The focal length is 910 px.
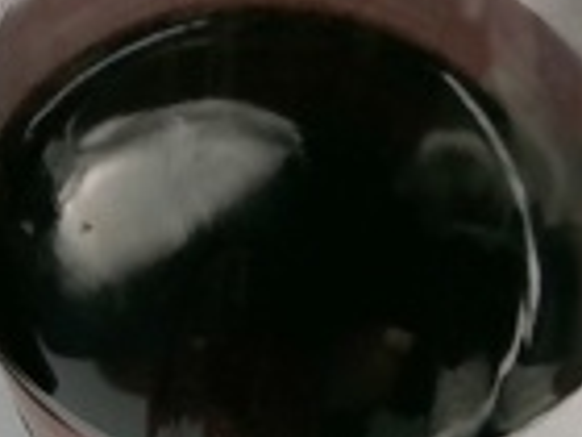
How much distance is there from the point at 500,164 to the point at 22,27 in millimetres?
38

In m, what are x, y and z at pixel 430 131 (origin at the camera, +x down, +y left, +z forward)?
(-0.006, -0.010, 0.065)

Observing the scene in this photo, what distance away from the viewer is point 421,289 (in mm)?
66

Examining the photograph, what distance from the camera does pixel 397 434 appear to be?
0.070 m

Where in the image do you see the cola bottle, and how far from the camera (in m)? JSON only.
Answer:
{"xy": [259, 293], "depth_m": 0.065}

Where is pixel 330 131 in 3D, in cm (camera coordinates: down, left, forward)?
(-0.6, -0.3, 6.4)

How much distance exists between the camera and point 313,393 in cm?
6.7

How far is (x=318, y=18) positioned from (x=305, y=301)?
2.0cm

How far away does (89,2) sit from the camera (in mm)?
67

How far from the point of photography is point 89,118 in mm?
66

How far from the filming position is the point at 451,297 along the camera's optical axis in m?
0.067

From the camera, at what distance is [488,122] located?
6.5 cm

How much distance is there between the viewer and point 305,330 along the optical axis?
2.59 inches
